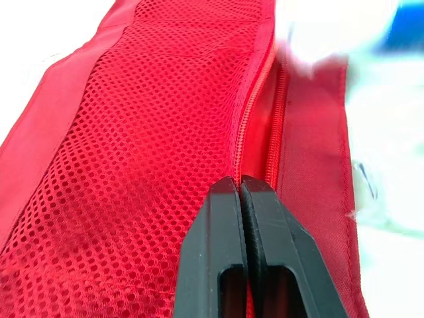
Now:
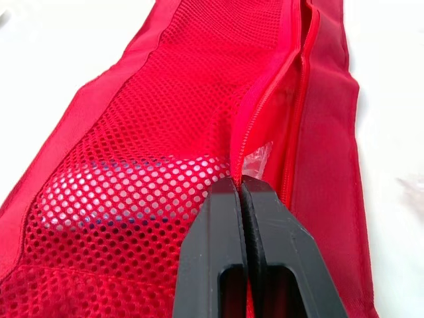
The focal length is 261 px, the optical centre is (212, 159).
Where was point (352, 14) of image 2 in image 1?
out of view
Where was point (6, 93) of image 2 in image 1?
out of view
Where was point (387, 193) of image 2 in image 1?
[372, 115]
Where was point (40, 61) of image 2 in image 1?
[14, 34]
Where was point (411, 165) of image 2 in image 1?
[390, 89]
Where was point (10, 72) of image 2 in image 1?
out of view
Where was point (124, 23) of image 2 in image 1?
out of view
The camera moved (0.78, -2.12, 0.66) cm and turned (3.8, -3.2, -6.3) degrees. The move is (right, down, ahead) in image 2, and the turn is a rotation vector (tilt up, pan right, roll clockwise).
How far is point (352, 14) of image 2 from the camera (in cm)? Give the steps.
In image 1: out of view, so can't triangulate
Depth by eye: about 22.0 cm
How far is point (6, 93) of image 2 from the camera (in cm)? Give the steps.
In image 1: out of view, so can't triangulate
Depth by eye: about 19.1 cm
